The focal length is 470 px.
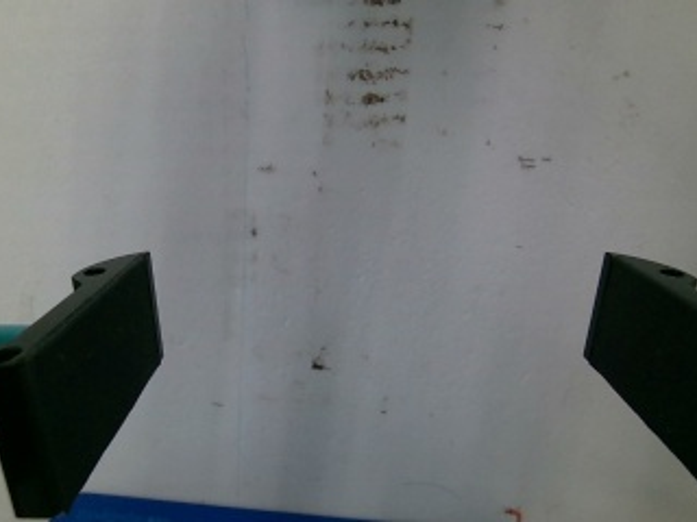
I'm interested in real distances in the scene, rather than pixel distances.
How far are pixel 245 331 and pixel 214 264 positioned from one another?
3.8cm

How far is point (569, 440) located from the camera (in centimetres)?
25.3

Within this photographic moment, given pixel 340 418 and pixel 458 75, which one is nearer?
pixel 458 75

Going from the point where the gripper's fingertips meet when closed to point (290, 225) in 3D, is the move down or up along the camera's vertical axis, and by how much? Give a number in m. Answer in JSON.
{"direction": "up", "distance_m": 0.025}

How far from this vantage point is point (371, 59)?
0.225 metres

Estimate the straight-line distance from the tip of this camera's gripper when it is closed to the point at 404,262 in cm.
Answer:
12.7

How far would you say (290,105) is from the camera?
22.7 cm

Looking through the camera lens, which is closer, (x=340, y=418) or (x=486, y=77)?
(x=486, y=77)

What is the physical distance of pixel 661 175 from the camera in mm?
234

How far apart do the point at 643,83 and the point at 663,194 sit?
0.054 m

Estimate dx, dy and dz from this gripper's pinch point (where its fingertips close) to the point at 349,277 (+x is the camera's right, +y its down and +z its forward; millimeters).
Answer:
(-5, 1, 125)

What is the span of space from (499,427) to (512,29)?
19.9 centimetres

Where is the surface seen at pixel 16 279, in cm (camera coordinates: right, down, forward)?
(-17.2, 1.0, 23.7)

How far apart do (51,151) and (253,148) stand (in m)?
0.102

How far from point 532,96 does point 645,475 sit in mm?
208

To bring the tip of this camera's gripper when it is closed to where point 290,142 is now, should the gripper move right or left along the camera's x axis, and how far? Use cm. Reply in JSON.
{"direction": "left", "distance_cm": 3.4}

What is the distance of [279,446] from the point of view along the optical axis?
0.251 meters

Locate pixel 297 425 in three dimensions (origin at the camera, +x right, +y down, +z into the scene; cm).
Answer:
(-2.7, 8.7, 24.9)

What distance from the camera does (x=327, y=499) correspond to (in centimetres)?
25.6

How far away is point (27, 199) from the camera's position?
0.232 meters

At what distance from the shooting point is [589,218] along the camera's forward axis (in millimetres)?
237

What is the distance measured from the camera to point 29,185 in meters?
0.231

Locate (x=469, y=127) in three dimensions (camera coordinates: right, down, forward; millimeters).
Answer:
(58, -65, 230)

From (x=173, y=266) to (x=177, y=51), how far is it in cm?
10.5
